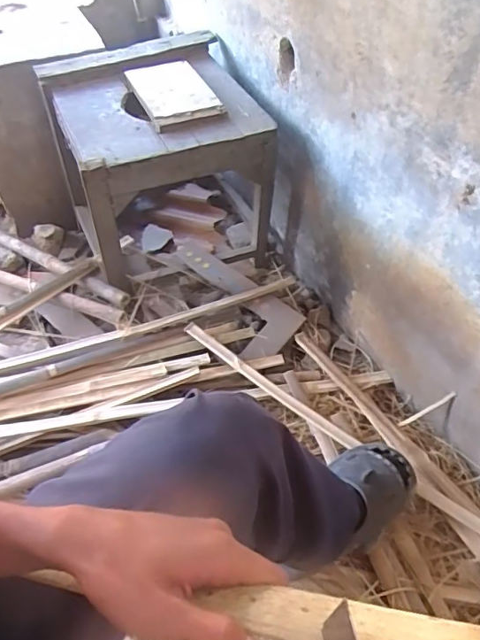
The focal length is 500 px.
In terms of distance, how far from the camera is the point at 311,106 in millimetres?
992

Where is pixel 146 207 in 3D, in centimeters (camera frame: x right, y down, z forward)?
(-28.7, -34.5, 150.8)

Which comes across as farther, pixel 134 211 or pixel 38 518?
pixel 134 211

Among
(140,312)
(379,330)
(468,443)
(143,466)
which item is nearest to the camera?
(143,466)

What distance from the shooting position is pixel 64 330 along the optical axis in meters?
1.226

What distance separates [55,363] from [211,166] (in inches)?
20.85

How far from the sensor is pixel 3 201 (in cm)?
142.8

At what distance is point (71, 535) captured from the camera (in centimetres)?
32.6

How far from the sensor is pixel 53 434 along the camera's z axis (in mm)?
976

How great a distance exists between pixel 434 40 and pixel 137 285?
83.9cm

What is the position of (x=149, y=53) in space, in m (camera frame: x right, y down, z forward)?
(-0.224, -0.662, 1.195)

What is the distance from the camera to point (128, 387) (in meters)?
1.044

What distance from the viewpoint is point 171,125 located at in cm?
102.4

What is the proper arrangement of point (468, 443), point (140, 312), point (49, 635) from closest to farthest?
point (49, 635) → point (468, 443) → point (140, 312)

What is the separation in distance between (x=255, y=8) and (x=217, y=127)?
0.896ft

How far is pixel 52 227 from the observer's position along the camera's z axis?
4.543 feet

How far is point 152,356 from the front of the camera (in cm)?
110.5

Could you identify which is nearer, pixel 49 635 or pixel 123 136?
pixel 49 635

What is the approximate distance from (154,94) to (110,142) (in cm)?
17.0

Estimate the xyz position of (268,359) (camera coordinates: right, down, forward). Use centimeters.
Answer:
(6.2, 8.6, 111.9)

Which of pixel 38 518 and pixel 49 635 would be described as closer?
pixel 38 518

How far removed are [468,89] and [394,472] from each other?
1.969ft

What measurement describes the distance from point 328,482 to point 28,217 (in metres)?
1.204
